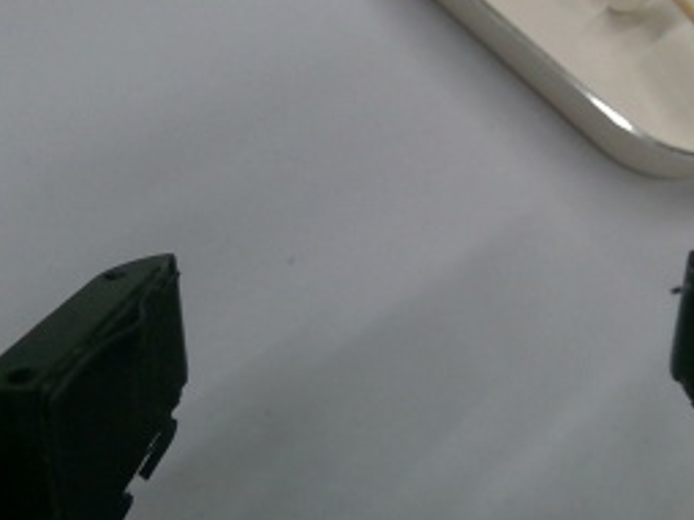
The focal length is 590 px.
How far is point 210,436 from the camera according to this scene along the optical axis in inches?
4.92

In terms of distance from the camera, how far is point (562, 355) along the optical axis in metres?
0.139

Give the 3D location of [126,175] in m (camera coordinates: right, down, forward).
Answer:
(-0.056, -0.022, 0.153)

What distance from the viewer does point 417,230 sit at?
151mm

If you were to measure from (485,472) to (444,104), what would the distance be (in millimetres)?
102

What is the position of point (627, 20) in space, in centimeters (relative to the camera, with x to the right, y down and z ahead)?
(9.3, -8.0, 19.1)

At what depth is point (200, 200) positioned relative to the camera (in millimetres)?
151

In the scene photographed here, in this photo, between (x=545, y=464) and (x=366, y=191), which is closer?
(x=545, y=464)

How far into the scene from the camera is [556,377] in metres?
0.136

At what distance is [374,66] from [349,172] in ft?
0.131

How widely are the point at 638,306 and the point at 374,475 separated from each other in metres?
0.078

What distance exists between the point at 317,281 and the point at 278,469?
43mm

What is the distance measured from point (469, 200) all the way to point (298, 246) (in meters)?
0.048

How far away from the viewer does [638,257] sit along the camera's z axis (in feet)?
0.499

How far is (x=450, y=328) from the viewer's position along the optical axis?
14.0cm

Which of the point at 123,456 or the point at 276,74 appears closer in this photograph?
the point at 123,456

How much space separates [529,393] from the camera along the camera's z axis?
5.26 inches

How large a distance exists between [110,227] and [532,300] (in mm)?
105

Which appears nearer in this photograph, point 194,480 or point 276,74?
point 194,480

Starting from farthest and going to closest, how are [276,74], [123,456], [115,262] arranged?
[276,74]
[115,262]
[123,456]

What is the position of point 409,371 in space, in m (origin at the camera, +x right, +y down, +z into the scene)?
(0.014, 0.025, 0.134)

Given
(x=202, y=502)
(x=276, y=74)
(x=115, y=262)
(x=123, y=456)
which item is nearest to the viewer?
(x=123, y=456)

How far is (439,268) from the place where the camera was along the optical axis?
0.482 ft
